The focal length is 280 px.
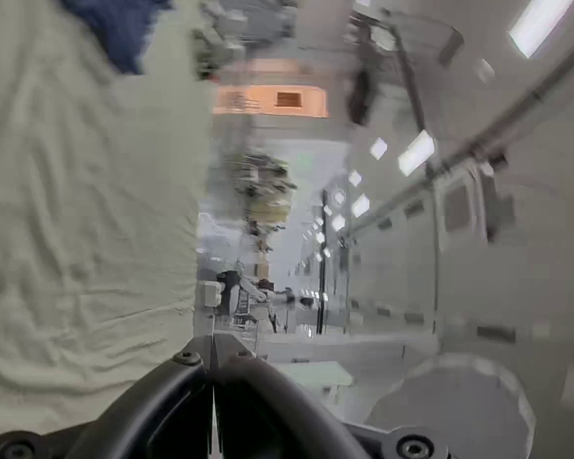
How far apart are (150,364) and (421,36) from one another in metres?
8.882

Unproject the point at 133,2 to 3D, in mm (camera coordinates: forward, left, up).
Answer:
(362, 268, 446)

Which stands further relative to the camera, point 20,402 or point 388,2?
point 388,2

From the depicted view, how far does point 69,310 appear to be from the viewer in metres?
0.318

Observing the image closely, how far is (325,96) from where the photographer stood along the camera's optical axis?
7.370 metres

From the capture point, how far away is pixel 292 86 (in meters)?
7.231

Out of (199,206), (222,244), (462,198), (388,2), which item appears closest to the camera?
(199,206)

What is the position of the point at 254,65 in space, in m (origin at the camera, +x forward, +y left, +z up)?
(6.942, 0.717, 4.592)

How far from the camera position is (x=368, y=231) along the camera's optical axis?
339.43 inches

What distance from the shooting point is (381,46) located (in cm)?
672.1

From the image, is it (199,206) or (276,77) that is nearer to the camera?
(199,206)

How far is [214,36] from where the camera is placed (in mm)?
853

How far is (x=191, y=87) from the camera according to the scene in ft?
2.793

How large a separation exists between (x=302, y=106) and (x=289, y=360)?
644.9 cm

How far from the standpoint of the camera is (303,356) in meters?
5.644

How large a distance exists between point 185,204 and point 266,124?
22.641ft

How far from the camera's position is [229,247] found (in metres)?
5.318

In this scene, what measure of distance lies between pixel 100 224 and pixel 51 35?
1.040 feet

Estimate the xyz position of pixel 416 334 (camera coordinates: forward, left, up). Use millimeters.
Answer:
(4589, -2402, -1858)

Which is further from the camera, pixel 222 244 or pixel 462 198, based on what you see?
pixel 222 244

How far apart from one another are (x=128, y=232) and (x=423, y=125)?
19.399 ft

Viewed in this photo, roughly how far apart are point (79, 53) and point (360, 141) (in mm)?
8192

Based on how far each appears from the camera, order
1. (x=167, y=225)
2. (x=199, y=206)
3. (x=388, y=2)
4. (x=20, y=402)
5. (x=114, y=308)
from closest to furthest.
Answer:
(x=20, y=402)
(x=114, y=308)
(x=167, y=225)
(x=199, y=206)
(x=388, y=2)
